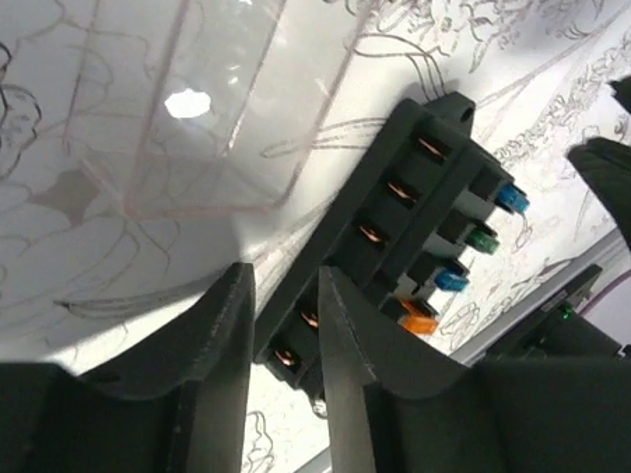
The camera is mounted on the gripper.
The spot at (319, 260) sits 162 mm from the camera.
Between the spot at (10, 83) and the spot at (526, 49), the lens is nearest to the spot at (10, 83).
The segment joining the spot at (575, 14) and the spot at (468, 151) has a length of 94 mm.
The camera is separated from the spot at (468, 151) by 150 mm.
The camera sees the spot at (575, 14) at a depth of 200 mm.
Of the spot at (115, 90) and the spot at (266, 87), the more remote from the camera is the spot at (266, 87).
